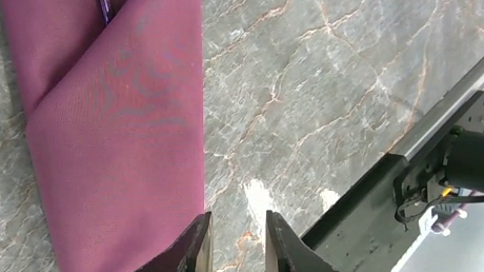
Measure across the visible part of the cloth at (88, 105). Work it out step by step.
Real size ≈ 8.3 cm
Opposite edges: (24, 107), (201, 103)
Size in the image = √((201 − 24)² + (107 − 103)²) = 177 px
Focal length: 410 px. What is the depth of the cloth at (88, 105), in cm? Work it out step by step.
Depth = focal length × real size / size in the image = 410 × 8.3 / 177 = 19.2 cm
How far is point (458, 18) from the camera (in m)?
0.42
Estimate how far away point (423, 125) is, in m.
0.42
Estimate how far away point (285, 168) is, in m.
0.30
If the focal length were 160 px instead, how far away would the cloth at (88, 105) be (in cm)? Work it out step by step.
Depth = focal length × real size / size in the image = 160 × 8.3 / 177 = 7.5 cm
